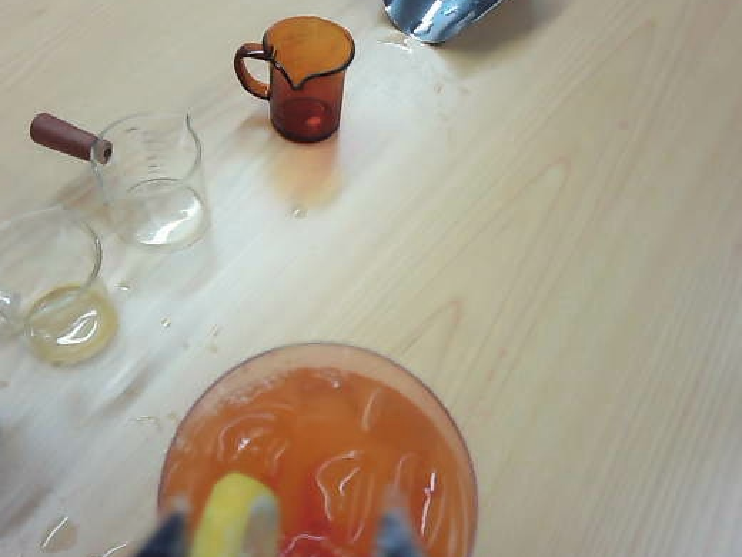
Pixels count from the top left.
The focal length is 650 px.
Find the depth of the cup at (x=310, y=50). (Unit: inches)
About 16.7 inches from the camera.
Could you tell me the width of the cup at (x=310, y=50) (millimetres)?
I'd put it at 77 millimetres.
